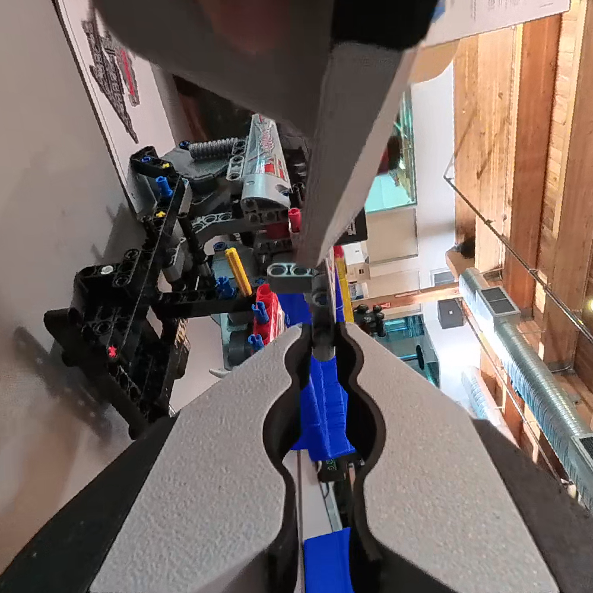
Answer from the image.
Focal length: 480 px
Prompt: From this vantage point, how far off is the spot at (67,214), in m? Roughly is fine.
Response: 0.20 m

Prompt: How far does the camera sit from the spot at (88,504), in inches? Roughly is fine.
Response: 3 in

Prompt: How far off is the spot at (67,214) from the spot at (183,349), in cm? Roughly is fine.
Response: 7 cm

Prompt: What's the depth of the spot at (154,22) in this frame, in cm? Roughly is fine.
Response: 10 cm

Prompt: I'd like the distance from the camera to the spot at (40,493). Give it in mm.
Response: 141 mm

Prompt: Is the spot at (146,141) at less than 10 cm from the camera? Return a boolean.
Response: False

